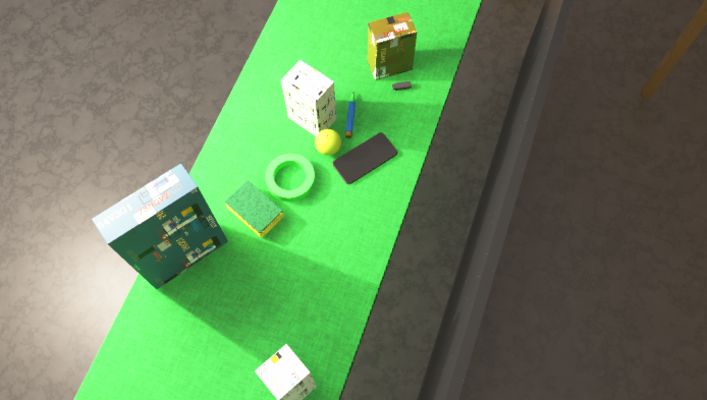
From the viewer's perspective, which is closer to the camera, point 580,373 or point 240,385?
point 240,385

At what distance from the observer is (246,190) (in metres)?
1.503

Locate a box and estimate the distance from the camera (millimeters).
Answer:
(391, 45), 1539 millimeters

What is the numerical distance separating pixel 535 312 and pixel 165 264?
1248 millimetres

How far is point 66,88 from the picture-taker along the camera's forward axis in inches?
97.22

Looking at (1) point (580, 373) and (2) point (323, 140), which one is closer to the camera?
(2) point (323, 140)

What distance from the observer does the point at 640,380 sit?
2.034 meters

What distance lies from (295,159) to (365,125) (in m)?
0.194

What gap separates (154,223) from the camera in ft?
3.995

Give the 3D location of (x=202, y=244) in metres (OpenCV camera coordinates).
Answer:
(-0.323, 0.096, 1.418)

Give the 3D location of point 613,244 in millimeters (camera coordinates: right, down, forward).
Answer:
(878, 151, 2208)

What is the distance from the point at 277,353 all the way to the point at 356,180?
495 millimetres

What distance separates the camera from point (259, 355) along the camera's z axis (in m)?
1.393

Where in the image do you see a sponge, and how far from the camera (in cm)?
[255,209], 148.5 cm

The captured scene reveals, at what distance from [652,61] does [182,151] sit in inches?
70.50

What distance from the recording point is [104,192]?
2.301 meters

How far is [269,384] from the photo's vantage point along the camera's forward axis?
3.869 ft

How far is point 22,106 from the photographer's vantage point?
96.07 inches

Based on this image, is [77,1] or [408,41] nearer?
[408,41]
